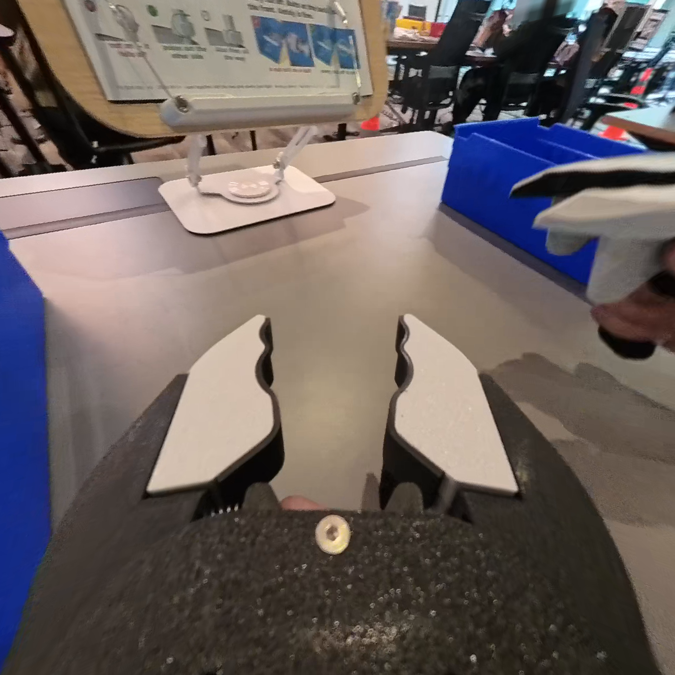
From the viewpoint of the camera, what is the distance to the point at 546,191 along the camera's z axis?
0.18 m

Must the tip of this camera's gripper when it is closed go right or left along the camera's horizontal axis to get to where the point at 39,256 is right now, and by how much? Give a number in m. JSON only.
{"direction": "left", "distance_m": 0.316}

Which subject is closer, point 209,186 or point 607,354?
point 607,354

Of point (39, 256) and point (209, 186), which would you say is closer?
point (39, 256)

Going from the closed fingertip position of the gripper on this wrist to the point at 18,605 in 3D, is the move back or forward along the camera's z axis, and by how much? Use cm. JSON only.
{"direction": "back", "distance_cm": 2.8}

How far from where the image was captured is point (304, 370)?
0.775 feet

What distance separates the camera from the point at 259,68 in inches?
10.96

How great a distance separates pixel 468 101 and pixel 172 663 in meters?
4.34

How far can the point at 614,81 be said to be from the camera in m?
3.71

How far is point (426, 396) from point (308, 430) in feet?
0.46

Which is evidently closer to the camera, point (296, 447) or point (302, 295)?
point (296, 447)

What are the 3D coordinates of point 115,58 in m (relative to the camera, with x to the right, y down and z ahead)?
(-0.176, -0.221, 0.224)

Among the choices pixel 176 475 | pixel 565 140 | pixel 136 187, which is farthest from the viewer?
pixel 565 140

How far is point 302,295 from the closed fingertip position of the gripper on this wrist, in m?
0.16

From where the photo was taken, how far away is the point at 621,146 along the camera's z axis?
41.1 centimetres

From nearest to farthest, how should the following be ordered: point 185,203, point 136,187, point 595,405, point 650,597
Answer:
1. point 650,597
2. point 595,405
3. point 185,203
4. point 136,187

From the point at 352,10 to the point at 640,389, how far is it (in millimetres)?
485

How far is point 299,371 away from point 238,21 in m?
0.33

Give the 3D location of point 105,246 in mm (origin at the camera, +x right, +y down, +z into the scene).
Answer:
(-264, -104, 322)

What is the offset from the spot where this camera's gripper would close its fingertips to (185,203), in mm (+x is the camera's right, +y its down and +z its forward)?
(-210, -177, 250)

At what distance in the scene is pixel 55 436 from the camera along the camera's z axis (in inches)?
7.34

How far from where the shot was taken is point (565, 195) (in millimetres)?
177

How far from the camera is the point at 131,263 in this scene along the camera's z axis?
0.31m

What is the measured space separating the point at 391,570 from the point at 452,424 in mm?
38

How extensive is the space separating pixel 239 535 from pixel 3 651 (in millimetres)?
137

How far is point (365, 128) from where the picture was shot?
163.7cm

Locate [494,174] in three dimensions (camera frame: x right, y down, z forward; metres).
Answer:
(0.210, -0.218, 0.379)
